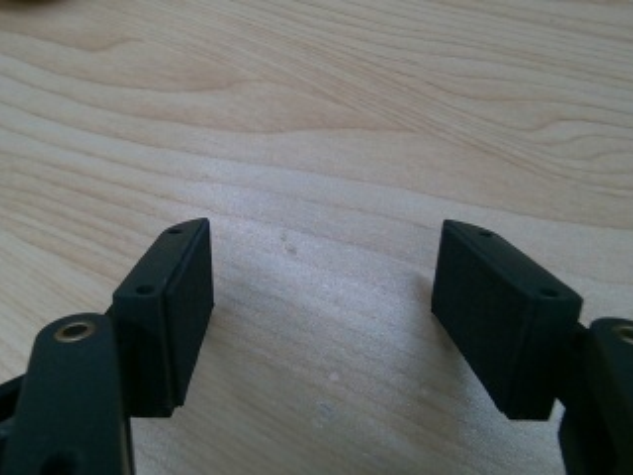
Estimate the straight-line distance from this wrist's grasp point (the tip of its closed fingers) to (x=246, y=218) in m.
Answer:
0.03

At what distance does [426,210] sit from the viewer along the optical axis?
0.402 ft

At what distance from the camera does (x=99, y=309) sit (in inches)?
4.20

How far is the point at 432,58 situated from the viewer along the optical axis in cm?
15.3

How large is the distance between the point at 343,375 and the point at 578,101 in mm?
116

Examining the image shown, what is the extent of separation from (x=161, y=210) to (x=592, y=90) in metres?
0.14

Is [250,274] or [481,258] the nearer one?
[481,258]

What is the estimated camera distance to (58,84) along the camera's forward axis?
14.7cm

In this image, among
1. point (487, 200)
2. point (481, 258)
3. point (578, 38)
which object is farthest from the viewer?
point (578, 38)

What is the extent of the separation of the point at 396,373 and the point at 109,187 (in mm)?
97

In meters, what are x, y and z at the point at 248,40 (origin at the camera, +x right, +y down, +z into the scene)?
(-0.025, -0.073, 0.157)

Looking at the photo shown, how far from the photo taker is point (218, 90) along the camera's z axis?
14.5 cm

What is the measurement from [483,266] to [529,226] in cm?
5.2

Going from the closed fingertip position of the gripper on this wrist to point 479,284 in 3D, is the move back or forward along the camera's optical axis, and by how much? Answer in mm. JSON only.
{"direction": "back", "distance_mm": 34}

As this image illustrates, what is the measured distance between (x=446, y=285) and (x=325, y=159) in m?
0.06

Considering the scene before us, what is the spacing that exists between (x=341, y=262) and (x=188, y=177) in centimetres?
5.3

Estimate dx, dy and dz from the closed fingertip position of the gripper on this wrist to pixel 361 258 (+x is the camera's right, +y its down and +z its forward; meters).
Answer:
(0.010, -0.001, 0.002)

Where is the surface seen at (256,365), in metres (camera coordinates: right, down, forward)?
(-0.014, 0.030, 0.101)

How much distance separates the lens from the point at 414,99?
143mm

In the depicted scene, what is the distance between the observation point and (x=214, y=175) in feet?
0.42

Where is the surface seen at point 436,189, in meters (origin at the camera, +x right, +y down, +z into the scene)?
(0.034, -0.014, 0.126)

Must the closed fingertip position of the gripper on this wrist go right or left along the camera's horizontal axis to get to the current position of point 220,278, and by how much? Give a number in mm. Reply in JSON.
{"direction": "left", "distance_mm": 27}

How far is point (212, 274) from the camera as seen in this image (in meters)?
0.11

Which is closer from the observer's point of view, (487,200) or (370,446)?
(370,446)

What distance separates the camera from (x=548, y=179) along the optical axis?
0.13 metres

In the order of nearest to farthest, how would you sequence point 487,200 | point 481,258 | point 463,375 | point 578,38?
point 481,258 → point 463,375 → point 487,200 → point 578,38

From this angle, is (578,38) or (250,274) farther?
(578,38)
